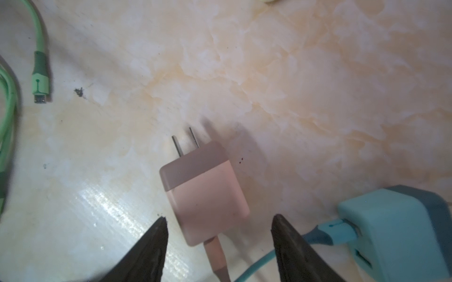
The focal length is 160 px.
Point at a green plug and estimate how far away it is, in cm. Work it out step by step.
Position in the image: (40, 75)
Opposite edges: (39, 51), (40, 103)
Span in pixels = √((40 - 39)² + (103 - 51)²) = 52 px
True span ≈ 3.8 cm
Depth = focal length · true span / span in pixels = 160 · 3.8 / 52 = 11.7 cm
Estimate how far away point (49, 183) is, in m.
0.122
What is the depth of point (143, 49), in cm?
12.6
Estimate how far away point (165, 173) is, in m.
0.094
